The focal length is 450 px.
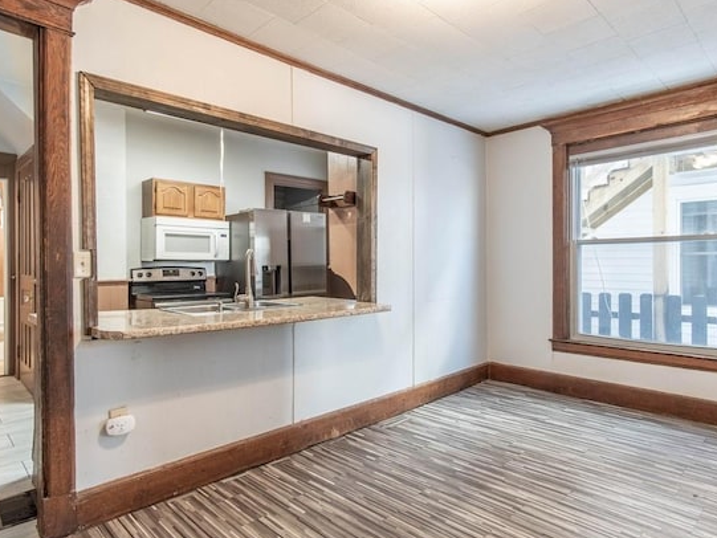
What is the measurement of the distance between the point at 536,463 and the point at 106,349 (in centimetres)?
243

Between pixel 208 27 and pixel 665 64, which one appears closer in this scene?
pixel 208 27

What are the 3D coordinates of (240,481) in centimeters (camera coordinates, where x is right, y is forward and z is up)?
(-64, 246, -116)

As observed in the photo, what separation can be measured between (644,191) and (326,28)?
9.50ft

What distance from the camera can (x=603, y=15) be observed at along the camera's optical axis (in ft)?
7.65

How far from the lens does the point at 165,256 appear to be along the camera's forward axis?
13.2 ft

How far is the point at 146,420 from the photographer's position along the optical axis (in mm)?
2243

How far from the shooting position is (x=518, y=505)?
2.19 meters

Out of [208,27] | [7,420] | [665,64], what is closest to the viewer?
[208,27]

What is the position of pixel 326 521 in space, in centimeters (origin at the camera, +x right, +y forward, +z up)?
(-15, 207, -117)

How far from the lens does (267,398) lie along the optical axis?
8.97 feet

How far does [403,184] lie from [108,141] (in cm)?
212

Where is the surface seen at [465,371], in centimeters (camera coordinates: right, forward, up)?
(102, 424, -98)

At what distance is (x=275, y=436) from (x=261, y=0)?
2400 millimetres

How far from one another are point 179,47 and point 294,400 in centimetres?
214

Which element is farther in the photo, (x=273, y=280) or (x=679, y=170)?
(x=273, y=280)

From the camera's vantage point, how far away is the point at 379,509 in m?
2.17

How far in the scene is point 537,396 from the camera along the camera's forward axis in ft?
13.0

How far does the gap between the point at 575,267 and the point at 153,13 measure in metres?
3.71

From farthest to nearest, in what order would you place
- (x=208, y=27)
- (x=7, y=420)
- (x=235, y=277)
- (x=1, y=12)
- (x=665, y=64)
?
(x=235, y=277), (x=7, y=420), (x=665, y=64), (x=208, y=27), (x=1, y=12)

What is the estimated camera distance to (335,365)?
3.13 metres

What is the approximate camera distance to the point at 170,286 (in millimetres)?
4114

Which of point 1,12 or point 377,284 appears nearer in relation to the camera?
point 1,12
